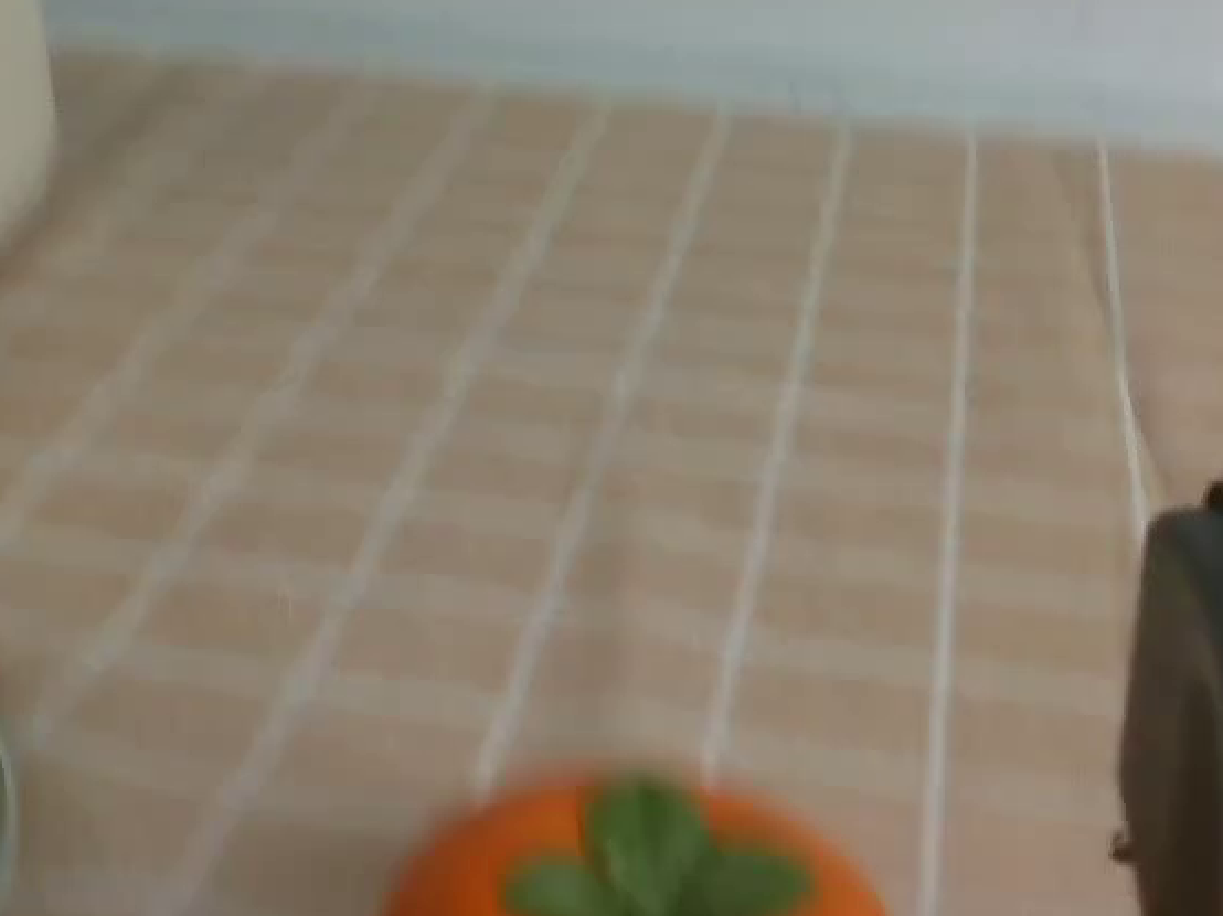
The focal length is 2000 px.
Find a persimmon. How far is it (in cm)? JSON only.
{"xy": [592, 853], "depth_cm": 33.6}
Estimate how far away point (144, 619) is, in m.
0.487
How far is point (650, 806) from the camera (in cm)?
34.6
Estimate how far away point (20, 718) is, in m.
0.452
